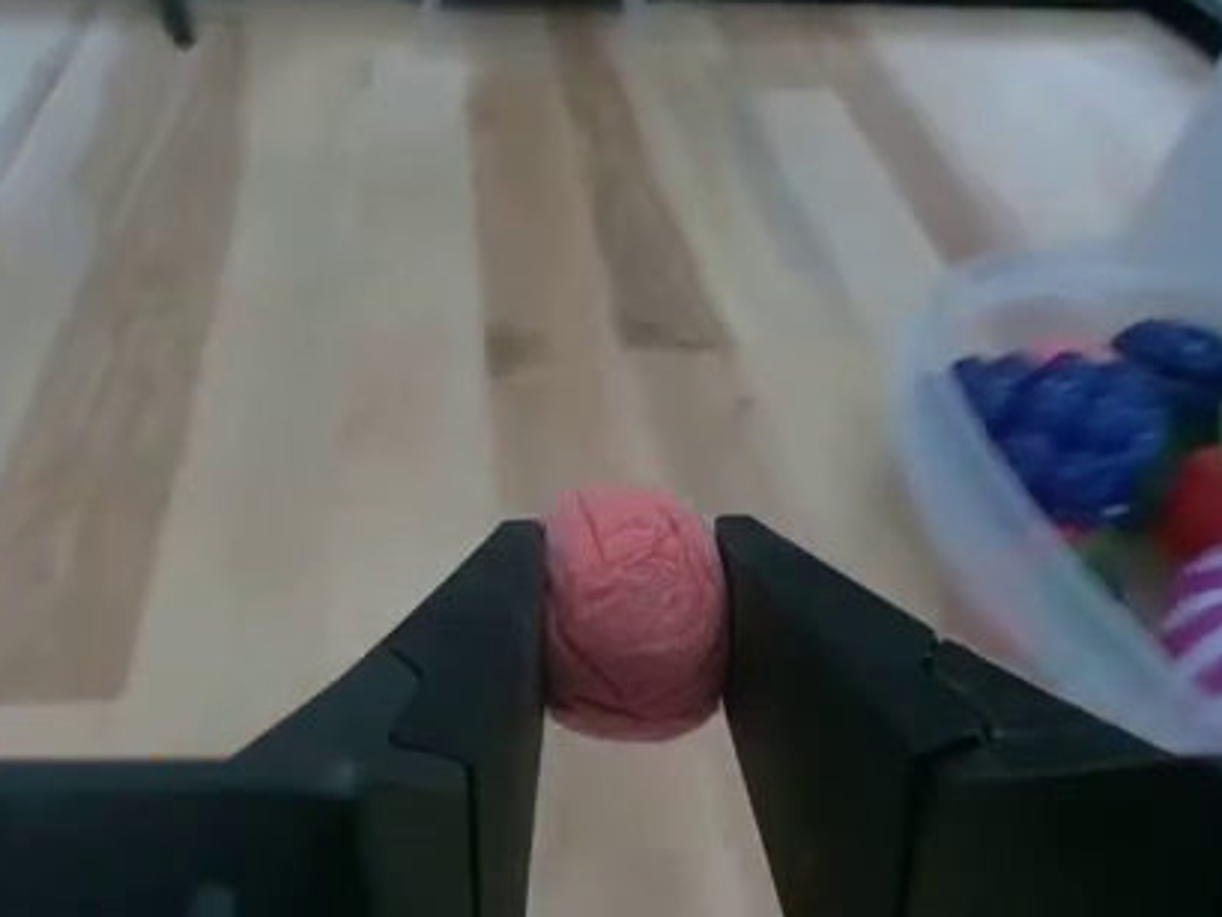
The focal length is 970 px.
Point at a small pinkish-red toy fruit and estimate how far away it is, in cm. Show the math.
Pixel: (628, 610)
Opposite edges: (636, 488), (636, 739)
Size in pixels = 739 - 488 = 251 px
Actual size: about 2.4 cm
Distance from the camera = focal length * actual size / size in pixels = 970 * 2.4 / 251 = 9.3 cm
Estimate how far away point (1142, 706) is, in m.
0.183
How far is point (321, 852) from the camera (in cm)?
3.5
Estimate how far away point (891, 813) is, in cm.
6.2
